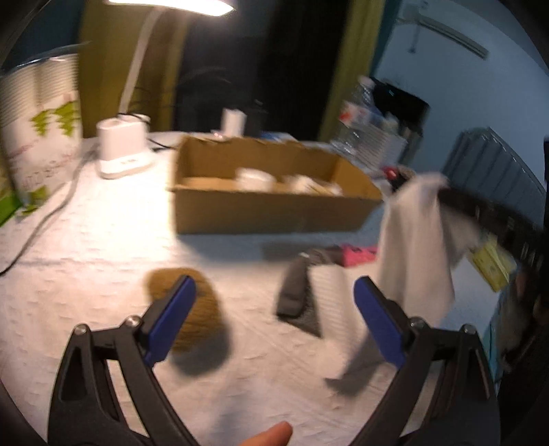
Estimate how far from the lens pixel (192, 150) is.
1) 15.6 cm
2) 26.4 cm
2) 26.4 cm
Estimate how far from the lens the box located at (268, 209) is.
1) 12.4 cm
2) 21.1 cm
2) 21.1 cm
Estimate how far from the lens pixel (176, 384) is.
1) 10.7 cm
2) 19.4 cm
1) 10.7 cm
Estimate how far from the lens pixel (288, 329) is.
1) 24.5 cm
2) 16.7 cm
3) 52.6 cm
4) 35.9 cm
2) 16.7 cm
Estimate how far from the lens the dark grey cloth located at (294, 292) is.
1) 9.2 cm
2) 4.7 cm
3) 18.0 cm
3) 18.0 cm
